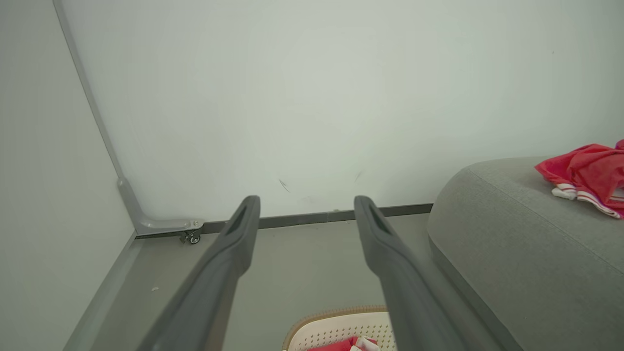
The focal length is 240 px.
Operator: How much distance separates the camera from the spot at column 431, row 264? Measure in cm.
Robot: Approximately 73.0 cm.
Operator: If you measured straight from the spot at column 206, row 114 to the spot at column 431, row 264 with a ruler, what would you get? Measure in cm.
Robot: Approximately 81.3 cm.
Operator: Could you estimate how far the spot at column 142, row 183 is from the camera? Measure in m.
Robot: Approximately 0.720 m.
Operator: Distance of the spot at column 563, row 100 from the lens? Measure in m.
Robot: Approximately 0.774 m.
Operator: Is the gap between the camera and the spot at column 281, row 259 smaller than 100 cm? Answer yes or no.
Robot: Yes.
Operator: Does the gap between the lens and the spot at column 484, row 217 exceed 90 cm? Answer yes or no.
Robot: No.
